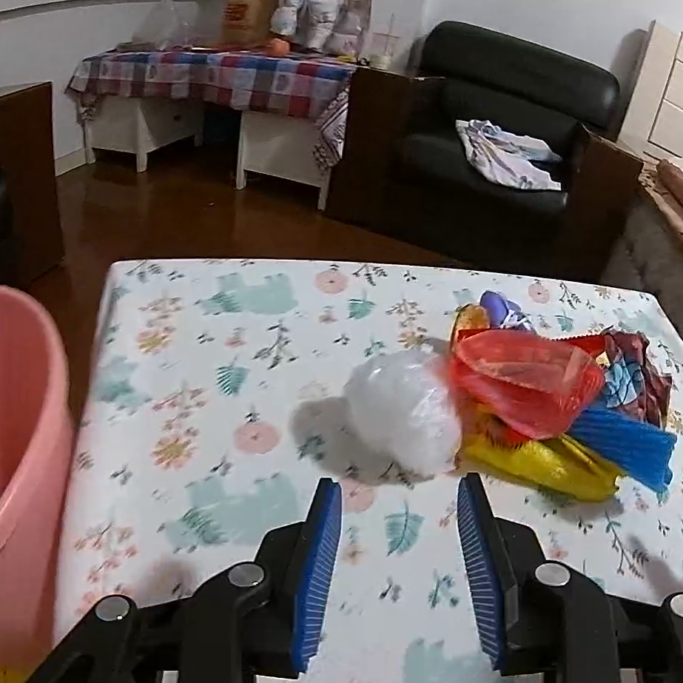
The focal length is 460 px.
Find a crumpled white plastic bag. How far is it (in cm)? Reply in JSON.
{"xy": [405, 419], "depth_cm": 20.5}
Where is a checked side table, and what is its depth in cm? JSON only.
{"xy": [220, 78], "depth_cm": 123.4}
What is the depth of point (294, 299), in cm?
30.7
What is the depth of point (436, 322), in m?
0.329
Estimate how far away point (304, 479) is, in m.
0.215
